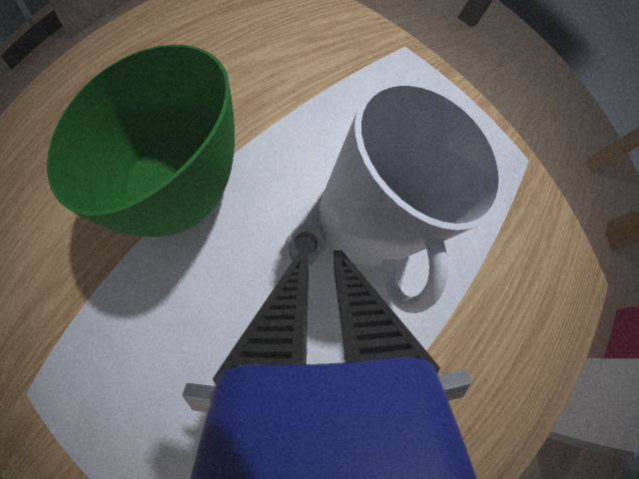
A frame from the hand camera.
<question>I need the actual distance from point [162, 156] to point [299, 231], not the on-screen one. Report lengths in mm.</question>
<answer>138</answer>
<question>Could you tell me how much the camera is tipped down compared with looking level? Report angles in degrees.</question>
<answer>74</answer>
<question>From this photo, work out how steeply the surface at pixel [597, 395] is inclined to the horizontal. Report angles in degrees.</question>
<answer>90</answer>
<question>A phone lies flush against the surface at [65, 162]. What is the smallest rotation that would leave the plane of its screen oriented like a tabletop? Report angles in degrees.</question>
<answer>88</answer>
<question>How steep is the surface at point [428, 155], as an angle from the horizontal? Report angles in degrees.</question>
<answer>90</answer>
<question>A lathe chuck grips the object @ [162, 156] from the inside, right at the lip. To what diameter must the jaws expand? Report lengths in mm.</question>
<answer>119</answer>
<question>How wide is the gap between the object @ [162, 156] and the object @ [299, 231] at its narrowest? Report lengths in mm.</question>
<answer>56</answer>
